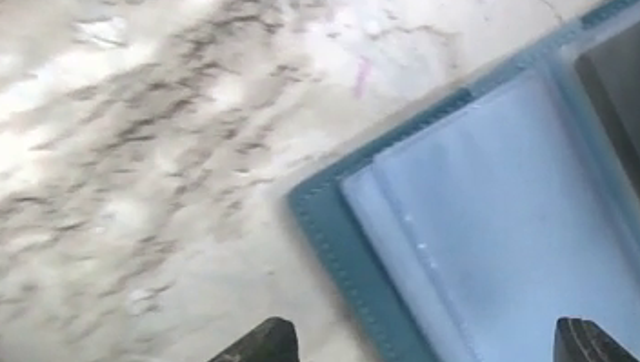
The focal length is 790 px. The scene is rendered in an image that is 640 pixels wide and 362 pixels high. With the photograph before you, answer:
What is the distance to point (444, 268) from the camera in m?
0.21

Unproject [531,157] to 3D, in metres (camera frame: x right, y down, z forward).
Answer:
(0.059, -0.007, 0.215)

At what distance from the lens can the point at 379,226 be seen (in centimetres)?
21.0

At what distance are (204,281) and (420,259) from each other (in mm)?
58

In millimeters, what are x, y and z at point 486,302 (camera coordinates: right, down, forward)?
(47, 34, 216)

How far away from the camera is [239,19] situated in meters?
0.21

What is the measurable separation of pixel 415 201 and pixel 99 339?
0.293 feet

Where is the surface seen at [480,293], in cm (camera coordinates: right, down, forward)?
(4.5, 3.2, 21.6)

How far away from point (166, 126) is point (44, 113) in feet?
0.09

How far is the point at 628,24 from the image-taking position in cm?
22.0

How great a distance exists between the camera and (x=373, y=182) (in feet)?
0.68

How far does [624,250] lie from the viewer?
21.9 cm

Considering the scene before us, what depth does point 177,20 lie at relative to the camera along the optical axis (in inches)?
8.41

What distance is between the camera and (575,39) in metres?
0.22

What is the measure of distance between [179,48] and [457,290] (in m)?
0.10

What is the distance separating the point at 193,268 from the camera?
0.22 m

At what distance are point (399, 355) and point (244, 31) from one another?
0.10 m

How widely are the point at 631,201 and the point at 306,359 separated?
0.10 meters
